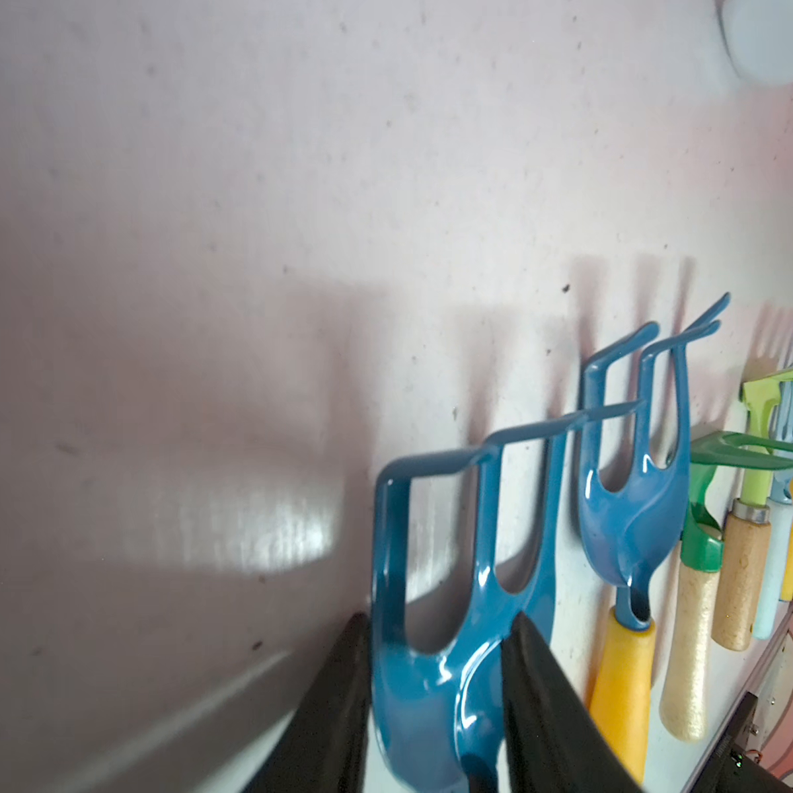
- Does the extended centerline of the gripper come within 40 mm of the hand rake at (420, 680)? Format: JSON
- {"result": true}
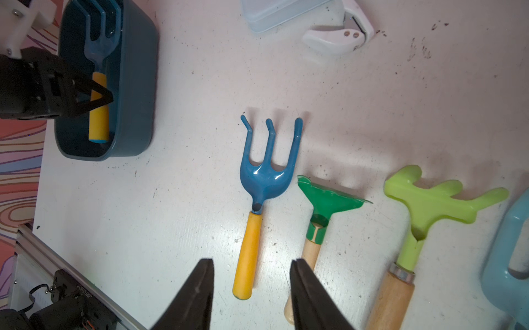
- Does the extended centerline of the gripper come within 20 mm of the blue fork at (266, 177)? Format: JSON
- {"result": false}
